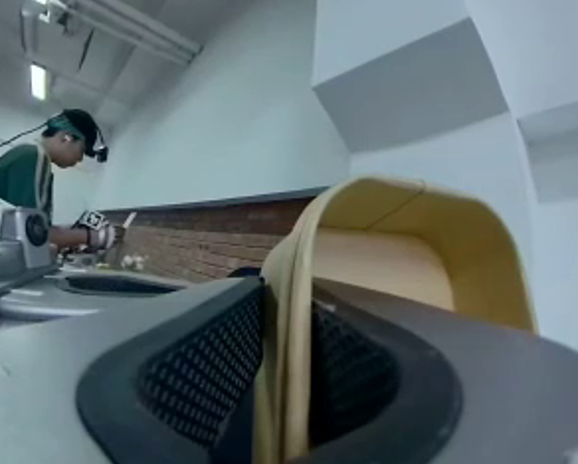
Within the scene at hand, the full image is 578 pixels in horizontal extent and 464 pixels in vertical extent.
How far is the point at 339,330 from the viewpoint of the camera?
0.284ft

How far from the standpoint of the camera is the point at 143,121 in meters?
3.07

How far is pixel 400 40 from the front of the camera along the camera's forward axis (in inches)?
19.45

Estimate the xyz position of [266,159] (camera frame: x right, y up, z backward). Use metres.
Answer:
(-0.089, 0.279, -1.146)

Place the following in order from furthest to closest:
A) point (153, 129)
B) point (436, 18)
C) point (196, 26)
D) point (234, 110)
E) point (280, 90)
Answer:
point (153, 129)
point (196, 26)
point (234, 110)
point (280, 90)
point (436, 18)

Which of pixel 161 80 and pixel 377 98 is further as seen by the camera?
pixel 161 80

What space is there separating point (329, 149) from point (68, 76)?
3.93m

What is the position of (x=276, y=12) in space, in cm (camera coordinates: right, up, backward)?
(-6.3, 117.0, -132.0)

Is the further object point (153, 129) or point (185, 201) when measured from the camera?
point (153, 129)

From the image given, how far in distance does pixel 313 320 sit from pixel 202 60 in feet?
8.06

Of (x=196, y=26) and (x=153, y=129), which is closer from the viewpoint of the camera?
(x=196, y=26)

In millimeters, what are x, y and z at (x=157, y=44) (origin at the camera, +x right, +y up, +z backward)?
(-1164, 1553, -2080)

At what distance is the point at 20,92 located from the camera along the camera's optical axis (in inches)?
134.31

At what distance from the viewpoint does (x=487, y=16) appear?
516 mm

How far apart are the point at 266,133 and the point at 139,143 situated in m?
2.36

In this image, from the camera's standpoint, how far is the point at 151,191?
2.22 m

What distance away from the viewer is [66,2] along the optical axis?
60.12 inches

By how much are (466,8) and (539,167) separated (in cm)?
38.5

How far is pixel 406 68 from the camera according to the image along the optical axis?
52.0cm

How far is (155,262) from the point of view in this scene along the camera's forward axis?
224.7cm

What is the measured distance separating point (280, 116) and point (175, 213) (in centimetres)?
131.1

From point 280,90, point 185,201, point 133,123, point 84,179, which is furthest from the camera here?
point 84,179

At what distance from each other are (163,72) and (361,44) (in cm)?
312.6
